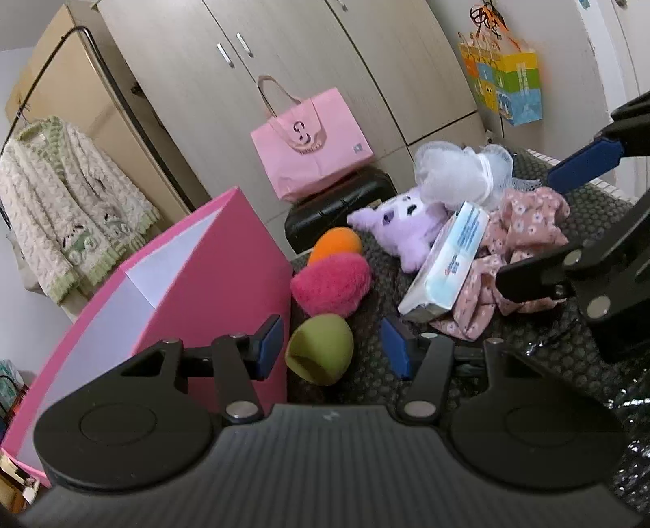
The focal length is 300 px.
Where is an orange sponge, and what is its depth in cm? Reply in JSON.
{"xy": [335, 244], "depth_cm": 26.1}
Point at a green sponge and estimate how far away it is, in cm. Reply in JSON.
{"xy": [321, 351], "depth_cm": 17.0}
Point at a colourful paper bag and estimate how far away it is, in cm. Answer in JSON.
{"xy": [508, 85], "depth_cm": 56.7}
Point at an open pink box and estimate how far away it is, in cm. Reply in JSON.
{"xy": [211, 260], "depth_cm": 18.7}
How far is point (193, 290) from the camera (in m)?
0.154
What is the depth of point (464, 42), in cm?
64.4
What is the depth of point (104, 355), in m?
0.245
